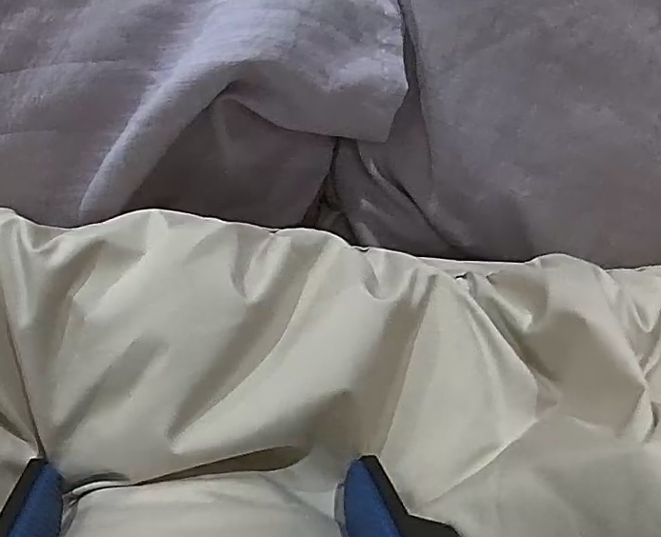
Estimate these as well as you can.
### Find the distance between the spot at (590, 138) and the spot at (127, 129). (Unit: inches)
5.9 in

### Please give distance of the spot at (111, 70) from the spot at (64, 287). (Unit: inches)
4.0 in

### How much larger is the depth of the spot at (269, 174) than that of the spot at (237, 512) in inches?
4.4 in

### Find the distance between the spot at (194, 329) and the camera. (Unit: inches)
4.1 in

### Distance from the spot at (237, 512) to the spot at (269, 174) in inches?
5.4 in

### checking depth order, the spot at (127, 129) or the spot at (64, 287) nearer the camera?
the spot at (64, 287)

